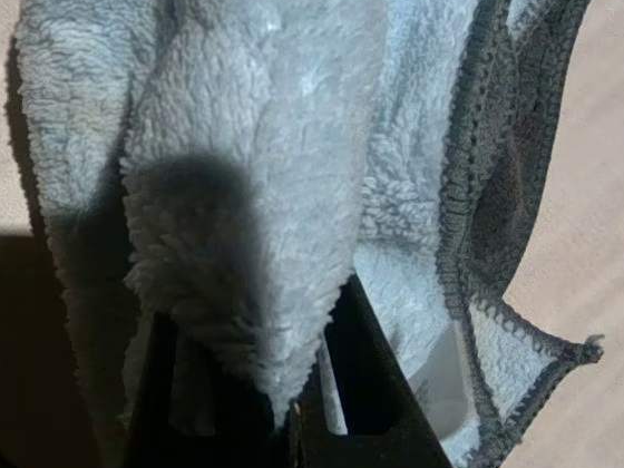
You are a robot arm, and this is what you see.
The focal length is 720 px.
In this image, the depth of the surface at (556, 428) is roughly 194mm.
In this image, the depth of the surface at (571, 266) is roughly 198mm.
In this image, the depth of the surface at (44, 88) is roughly 114mm.
In this image, the depth of the surface at (584, 338) is roughly 198mm.
